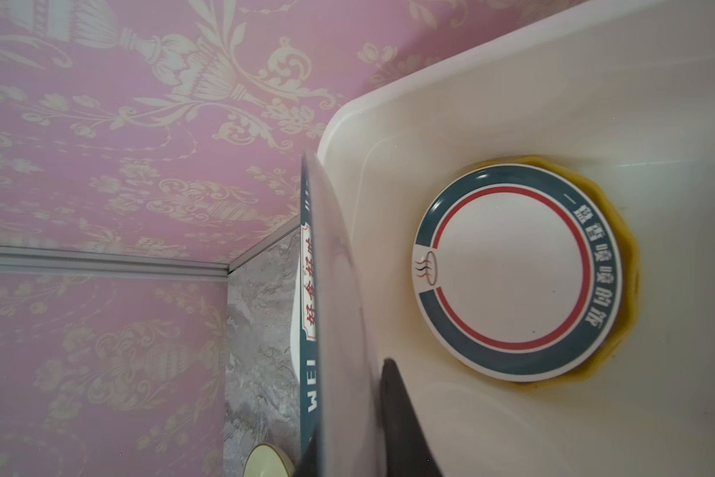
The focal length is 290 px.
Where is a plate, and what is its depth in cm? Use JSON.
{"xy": [516, 262], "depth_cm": 27.2}
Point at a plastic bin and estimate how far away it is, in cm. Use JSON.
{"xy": [631, 89], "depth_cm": 17.2}
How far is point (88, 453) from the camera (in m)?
0.559
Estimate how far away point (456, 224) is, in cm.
31.1
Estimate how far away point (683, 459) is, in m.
0.208
